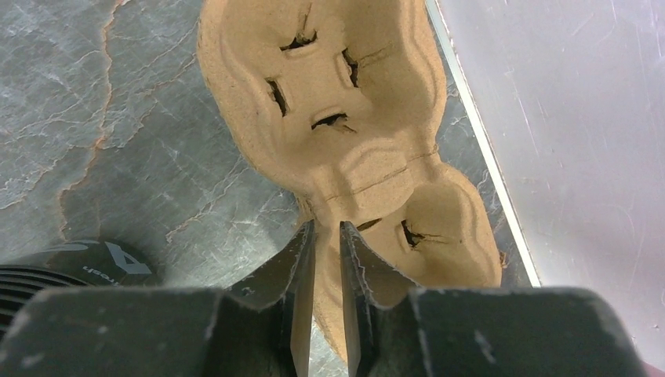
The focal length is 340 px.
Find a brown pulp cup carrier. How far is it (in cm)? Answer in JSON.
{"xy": [324, 76], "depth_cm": 18.8}
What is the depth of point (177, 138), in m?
0.203
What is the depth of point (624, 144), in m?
0.219
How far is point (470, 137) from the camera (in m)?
0.266
